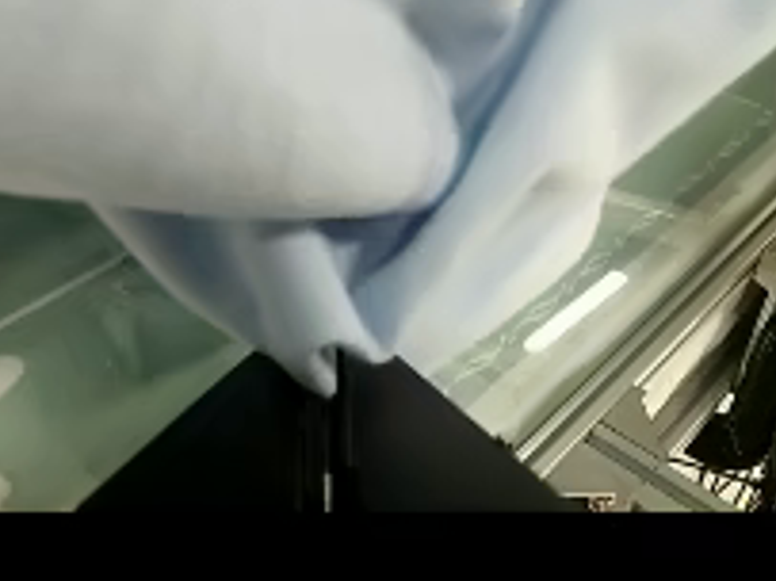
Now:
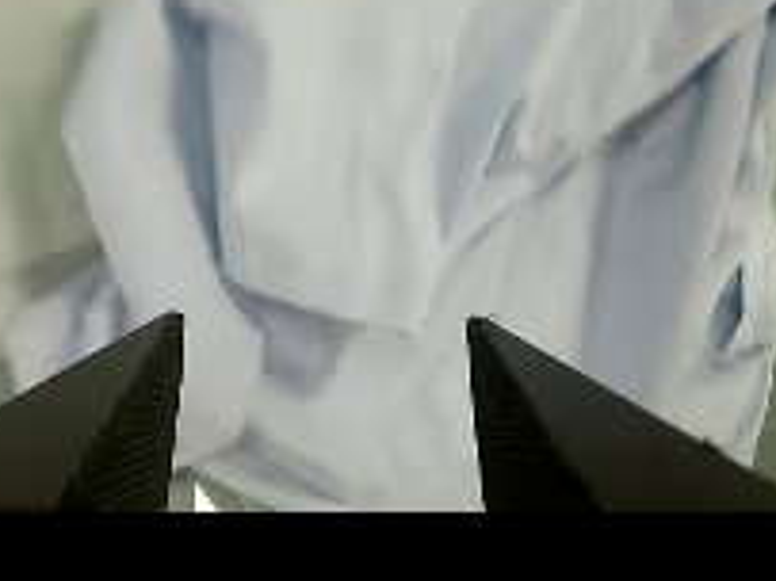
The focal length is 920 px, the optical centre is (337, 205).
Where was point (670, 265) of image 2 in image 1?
out of view
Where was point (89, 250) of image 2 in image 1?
out of view
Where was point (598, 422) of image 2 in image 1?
on the gripper
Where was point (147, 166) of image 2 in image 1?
out of view
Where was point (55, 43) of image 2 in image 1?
out of view
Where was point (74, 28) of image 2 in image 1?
out of view
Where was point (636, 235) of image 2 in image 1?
out of view
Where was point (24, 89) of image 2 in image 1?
out of view
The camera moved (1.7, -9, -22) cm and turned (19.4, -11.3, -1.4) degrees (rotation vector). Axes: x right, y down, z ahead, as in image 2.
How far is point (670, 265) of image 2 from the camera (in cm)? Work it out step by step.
Same point in image 1: out of view, so can't triangulate
Depth ~ 48.2 cm
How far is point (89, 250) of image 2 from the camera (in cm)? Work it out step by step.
Same point in image 1: out of view, so can't triangulate
Depth ~ 29.7 cm
